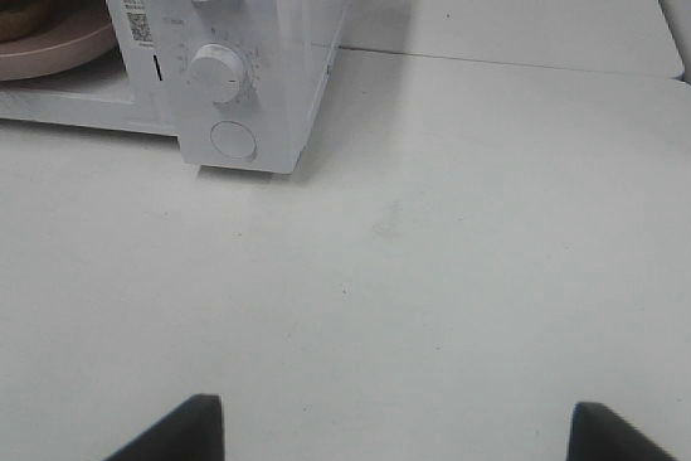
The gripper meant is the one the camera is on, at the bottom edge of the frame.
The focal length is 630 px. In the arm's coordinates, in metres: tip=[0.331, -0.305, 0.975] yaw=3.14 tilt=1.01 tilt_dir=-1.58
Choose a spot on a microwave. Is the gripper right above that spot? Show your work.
Microwave: pixel (246, 88)
Where the gripper would land: below the picture
Gap right in the picture ≈ -0.106 m
Gap up in the picture ≈ 0.349 m
Picture right, in the arm's axes = (cos(yaw), sin(yaw)) = (cos(3.14), sin(3.14)) = (-1.000, 0.002)
Picture up, in the arm's axes = (-sin(yaw), cos(yaw)) = (-0.002, -1.000)
Move = gap right · picture right + gap up · picture up = -0.106 · (-1.000, 0.002) + 0.349 · (-0.002, -1.000) = (0.105, -0.349) m
New position = tip + move = (0.331, -0.305) + (0.105, -0.349) = (0.436, -0.654) m
Length of the move = √(0.105² + (-0.349)²) = 0.364 m
Lined up (within 0.02 m)? 0.364 ≥ 0.02, so no
